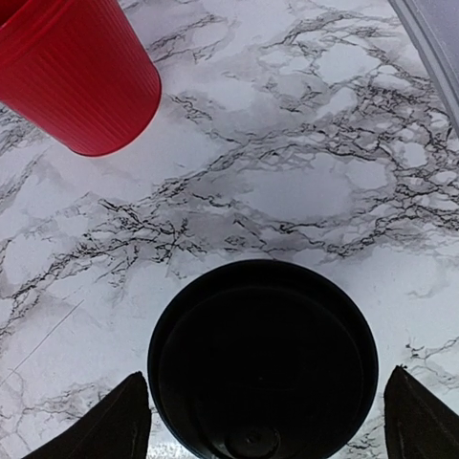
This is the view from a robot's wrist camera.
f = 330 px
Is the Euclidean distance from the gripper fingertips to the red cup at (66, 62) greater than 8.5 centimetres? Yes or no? yes
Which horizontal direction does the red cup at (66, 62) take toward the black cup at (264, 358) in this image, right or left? right
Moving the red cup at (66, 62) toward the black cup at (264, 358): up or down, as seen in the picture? down
